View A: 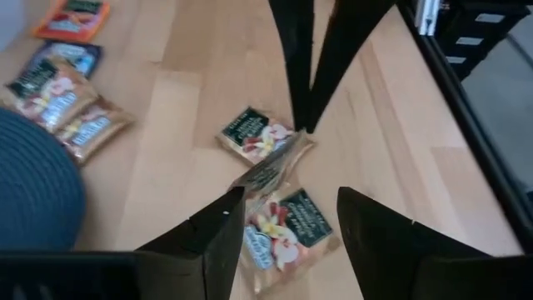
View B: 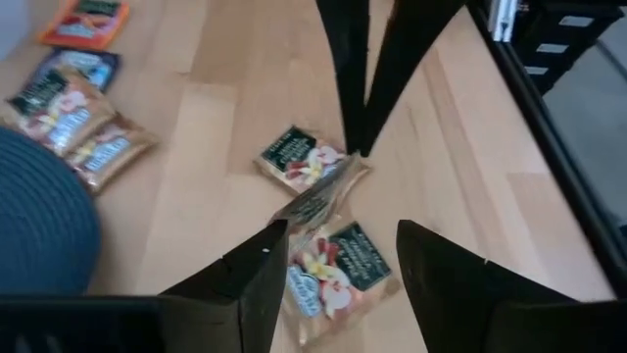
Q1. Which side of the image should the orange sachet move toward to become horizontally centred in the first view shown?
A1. right

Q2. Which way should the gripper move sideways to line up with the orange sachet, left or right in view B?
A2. left

